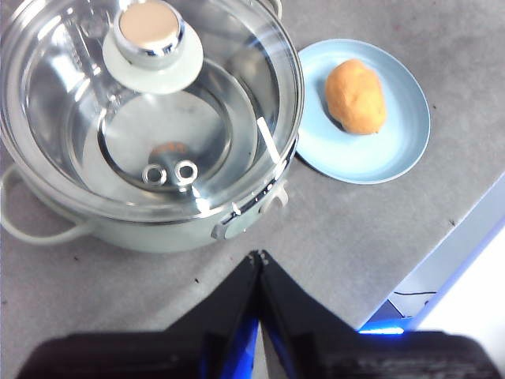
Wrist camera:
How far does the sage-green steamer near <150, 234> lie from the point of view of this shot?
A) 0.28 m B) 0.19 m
A) 0.28 m
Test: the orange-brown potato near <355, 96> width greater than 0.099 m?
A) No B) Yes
A) No
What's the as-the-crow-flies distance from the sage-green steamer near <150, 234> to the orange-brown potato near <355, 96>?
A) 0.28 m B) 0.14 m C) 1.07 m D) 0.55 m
A) 0.28 m
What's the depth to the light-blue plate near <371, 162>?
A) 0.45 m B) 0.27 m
A) 0.45 m
